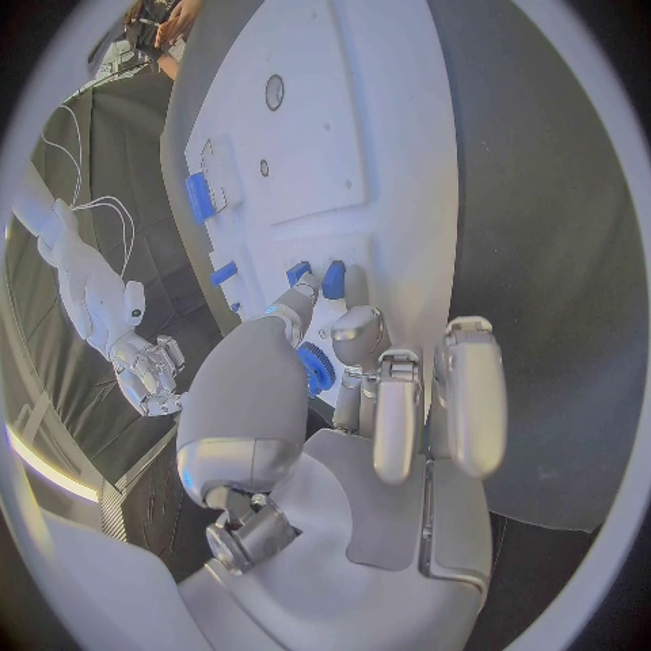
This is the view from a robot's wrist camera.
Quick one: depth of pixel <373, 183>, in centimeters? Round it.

That's 9cm.

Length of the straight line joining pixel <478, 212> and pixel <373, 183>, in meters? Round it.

Around 0.06m.

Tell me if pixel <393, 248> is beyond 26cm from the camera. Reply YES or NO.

NO.

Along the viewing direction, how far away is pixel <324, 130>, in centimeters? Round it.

9cm from the camera.

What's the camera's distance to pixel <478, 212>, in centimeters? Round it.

That's 7cm.

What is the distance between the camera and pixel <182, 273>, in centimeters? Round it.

It's roughly 97cm from the lens.

